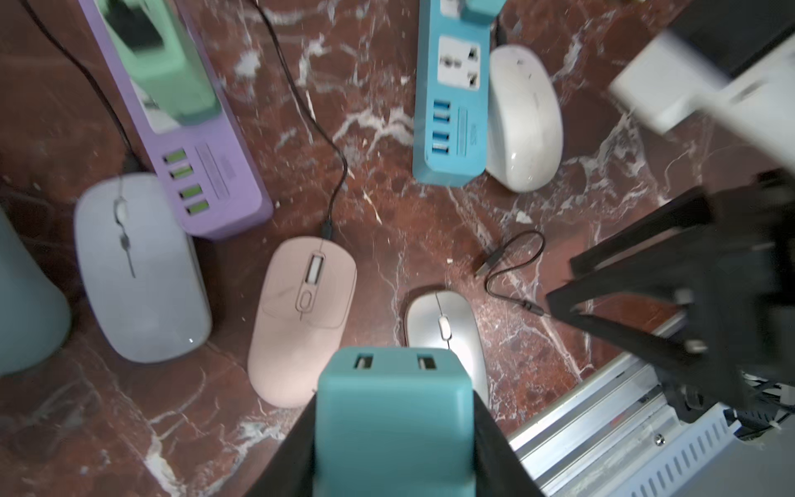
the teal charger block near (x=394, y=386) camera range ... 7.0cm
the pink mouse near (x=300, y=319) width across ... 5.5cm
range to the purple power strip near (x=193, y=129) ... 16.9cm
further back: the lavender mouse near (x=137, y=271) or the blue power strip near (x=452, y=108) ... the blue power strip
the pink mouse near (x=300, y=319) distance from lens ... 17.2cm
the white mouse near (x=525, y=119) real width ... 6.0cm
